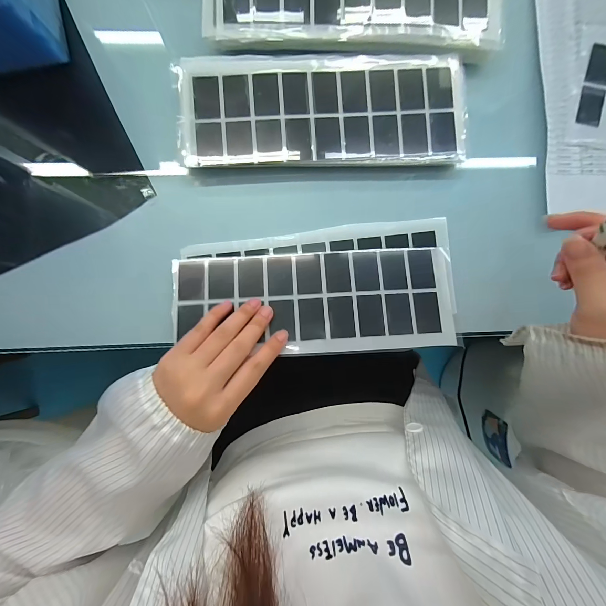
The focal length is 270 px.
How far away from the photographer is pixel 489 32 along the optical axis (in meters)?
0.269

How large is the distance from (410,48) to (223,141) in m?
0.204

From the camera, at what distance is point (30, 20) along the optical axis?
0.230 m

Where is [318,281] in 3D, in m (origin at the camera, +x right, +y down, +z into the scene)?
(0.016, -0.021, 0.270)

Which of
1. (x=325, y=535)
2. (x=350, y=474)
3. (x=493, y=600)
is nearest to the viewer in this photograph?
(x=493, y=600)

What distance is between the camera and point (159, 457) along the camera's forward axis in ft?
0.654

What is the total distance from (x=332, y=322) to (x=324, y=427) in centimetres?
15.0

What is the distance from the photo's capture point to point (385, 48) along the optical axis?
26.4 centimetres

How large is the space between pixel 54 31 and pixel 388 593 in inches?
20.63

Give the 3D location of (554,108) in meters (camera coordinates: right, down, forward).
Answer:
(0.265, -0.204, 0.286)

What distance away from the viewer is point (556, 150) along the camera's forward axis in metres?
0.283

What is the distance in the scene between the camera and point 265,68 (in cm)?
26.5

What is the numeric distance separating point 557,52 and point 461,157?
164mm

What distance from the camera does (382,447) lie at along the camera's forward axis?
270 mm

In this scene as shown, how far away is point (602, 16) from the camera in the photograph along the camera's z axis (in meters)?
0.292

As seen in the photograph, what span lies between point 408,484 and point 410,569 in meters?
0.050

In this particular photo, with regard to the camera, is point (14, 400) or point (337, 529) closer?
point (337, 529)

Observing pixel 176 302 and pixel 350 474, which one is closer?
pixel 350 474

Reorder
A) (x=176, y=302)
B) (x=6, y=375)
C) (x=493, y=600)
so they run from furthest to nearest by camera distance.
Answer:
(x=6, y=375) > (x=176, y=302) > (x=493, y=600)

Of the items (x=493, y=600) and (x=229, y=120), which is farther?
(x=229, y=120)

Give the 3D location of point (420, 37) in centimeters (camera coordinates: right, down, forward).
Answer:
(11.2, -25.4, 26.0)

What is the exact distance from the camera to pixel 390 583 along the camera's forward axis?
0.556ft

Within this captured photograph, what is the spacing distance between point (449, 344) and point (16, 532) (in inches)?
15.91
